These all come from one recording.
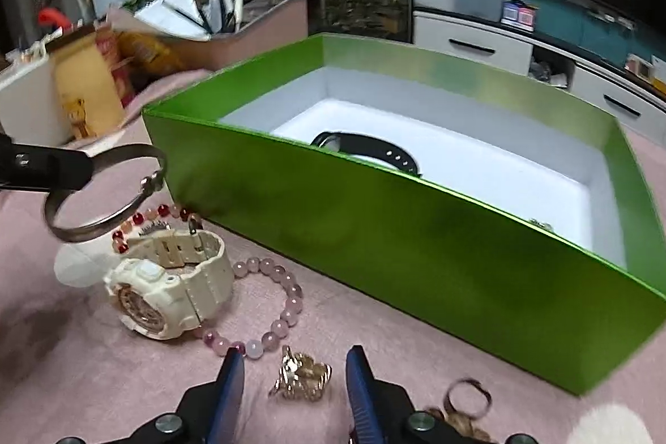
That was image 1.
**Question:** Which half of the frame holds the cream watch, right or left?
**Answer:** Left

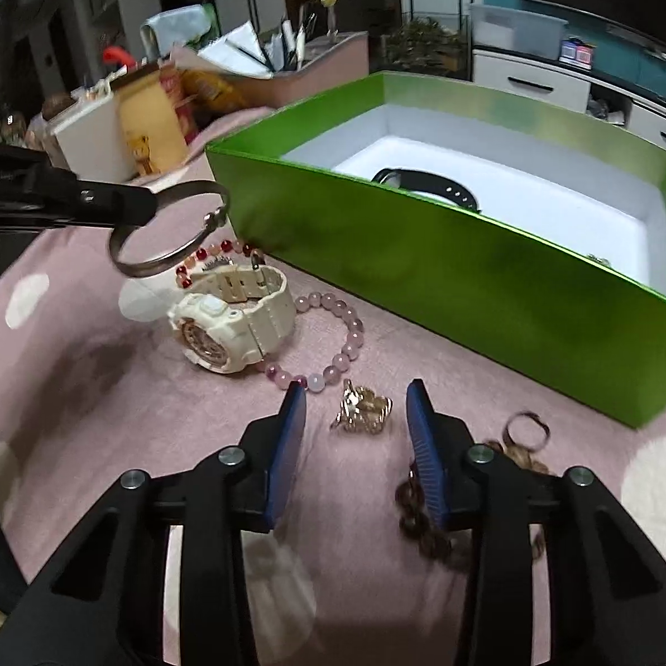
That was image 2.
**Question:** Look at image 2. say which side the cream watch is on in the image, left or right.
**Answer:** Left

